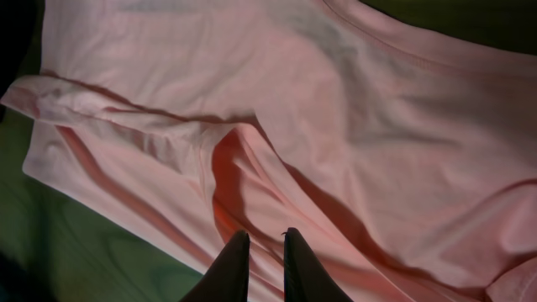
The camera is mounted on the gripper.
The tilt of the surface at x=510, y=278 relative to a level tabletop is 24°.
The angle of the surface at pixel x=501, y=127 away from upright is 89°.
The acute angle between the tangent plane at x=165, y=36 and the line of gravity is 90°.
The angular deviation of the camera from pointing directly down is 28°.
